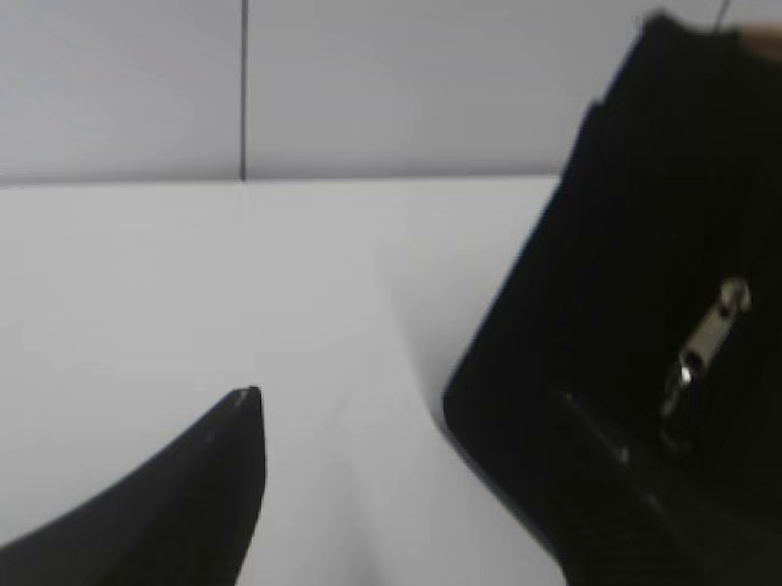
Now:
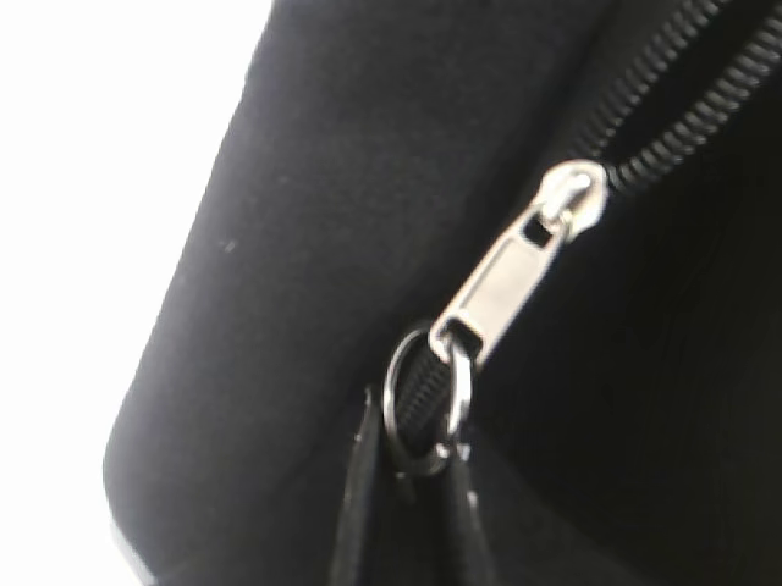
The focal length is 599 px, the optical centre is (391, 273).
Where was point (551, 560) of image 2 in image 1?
on the gripper
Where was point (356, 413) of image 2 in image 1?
on the gripper
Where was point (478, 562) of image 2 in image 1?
on the gripper
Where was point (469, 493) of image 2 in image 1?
on the gripper
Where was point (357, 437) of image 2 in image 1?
on the gripper
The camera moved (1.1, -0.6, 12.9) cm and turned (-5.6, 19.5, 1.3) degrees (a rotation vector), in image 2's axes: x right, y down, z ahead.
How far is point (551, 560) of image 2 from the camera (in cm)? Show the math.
In image 1: it moves with the camera, so can't triangulate
Estimated depth ≈ 6.6 cm
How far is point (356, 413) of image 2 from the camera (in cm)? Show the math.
In image 1: it moves with the camera, so can't triangulate
Estimated depth ≈ 10.3 cm
